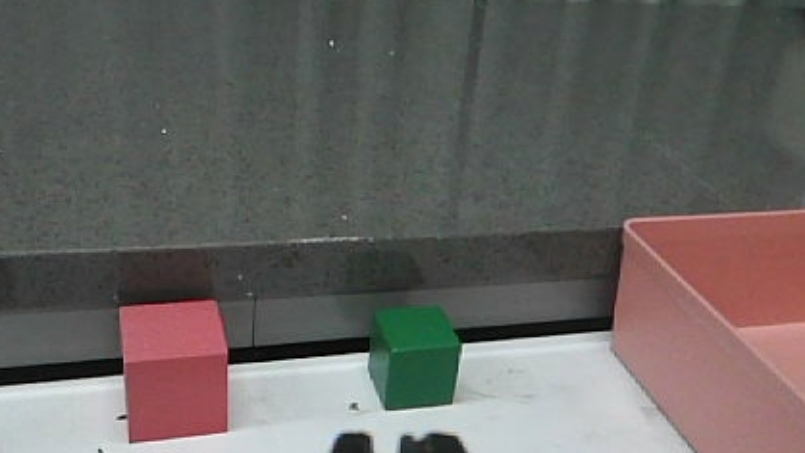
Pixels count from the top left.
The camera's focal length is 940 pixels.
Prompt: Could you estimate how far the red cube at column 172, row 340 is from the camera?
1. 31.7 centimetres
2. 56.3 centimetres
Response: 2. 56.3 centimetres

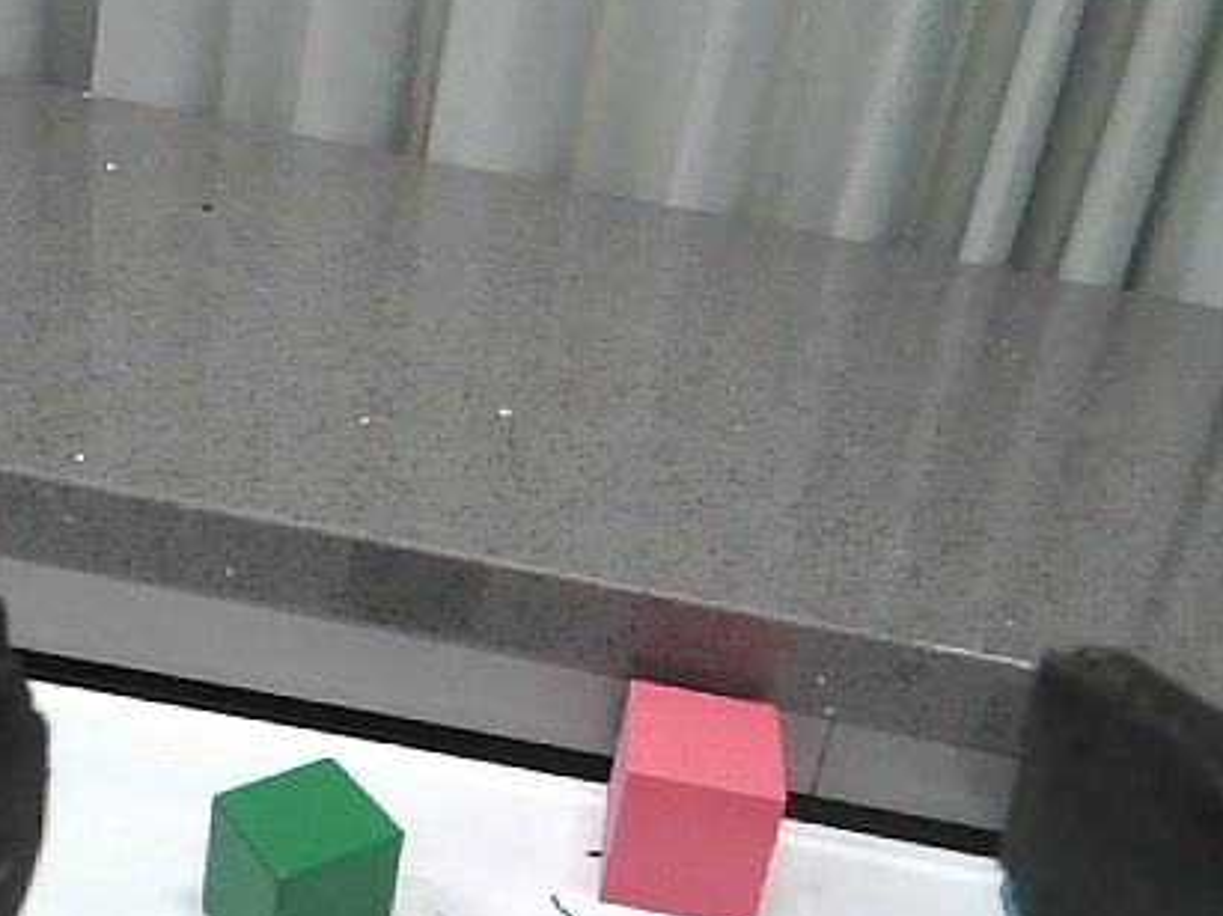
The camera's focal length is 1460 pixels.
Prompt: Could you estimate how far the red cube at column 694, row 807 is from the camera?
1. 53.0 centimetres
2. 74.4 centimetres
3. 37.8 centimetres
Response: 1. 53.0 centimetres

